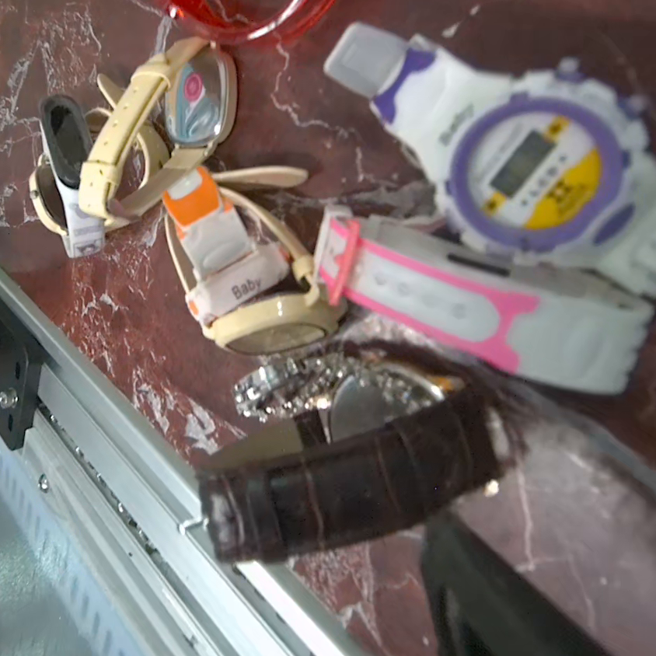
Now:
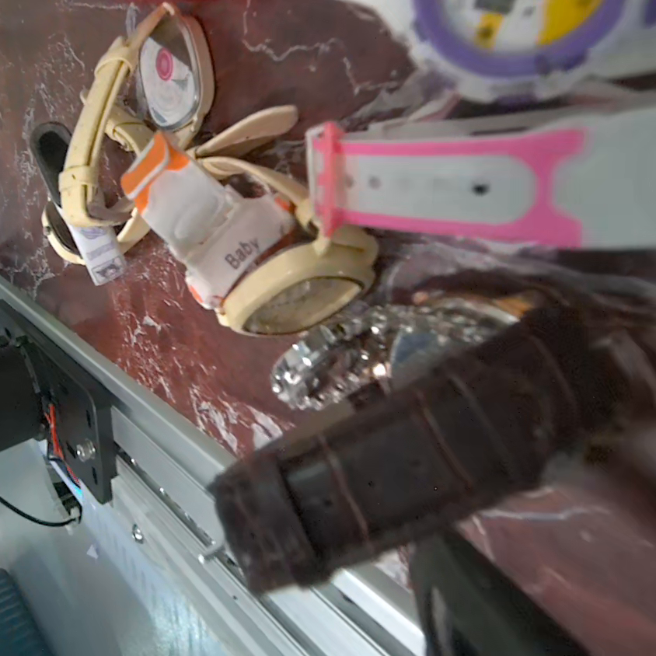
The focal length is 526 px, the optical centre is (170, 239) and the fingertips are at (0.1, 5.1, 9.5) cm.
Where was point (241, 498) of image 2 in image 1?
[231, 490]
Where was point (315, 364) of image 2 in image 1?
[275, 386]
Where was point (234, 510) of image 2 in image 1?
[225, 498]
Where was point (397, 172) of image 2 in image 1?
[401, 278]
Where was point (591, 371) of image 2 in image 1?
[484, 445]
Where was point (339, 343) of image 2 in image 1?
[297, 374]
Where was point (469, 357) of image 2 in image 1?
[413, 420]
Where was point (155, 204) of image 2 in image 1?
[196, 235]
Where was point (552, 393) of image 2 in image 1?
[460, 458]
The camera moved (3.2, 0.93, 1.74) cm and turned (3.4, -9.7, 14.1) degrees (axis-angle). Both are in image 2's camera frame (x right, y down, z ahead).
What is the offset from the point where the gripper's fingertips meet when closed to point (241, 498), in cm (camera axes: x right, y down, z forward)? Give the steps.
Same point in image 1: (231, 490)
Lens distortion: small
Corrected for the turn = (231, 490) rotated by (-3.4, 9.7, -14.1) degrees = (396, 506)
Parallax in x = 396 − 241 = 155 px
Pixels from centre = 396 − 170 = 226 px
Depth = (focal length × move right − pixels from centre × move ahead) ÷ parallax = (526 × 3.2 − 226 × 1.74) ÷ 155 = (1683.2 − 393.24) ÷ 155 = 1289.96 ÷ 155 = 8.3 cm
Right of the camera ≈ 1.1 cm
Down from the camera ≈ 3.8 cm
Offset = (right, down, depth) − fingertips = (1.1, 3.8, 8.3) − (0.1, 5.1, 9.5) = (1.0, -1.3, -1.2) cm
Is that point where the fingertips would close? maybe
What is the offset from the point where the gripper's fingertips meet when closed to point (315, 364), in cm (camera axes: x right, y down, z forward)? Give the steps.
Same point in image 1: (275, 386)
Lens distortion: small
Corrected for the turn = (275, 386) rotated by (-3.4, 9.7, -14.1) degrees = (414, 385)
Parallax in x = 414 − 315 = 99 px
Pixels from centre = 414 − 170 = 244 px
Depth = (focal length × move right − pixels from centre × move ahead) ÷ parallax = (526 × 3.2 − 244 × 1.74) ÷ 99 = (1683.2 − 424.56) ÷ 99 = 1258.64 ÷ 99 = 12.7 cm
Right of the camera ≈ 3.5 cm
Down from the camera ≈ 2.8 cm
Offset = (right, down, depth) − fingertips = (3.5, 2.8, 12.7) − (0.1, 5.1, 9.5) = (3.4, -2.3, 3.2) cm
Is that point where the fingertips would close? no
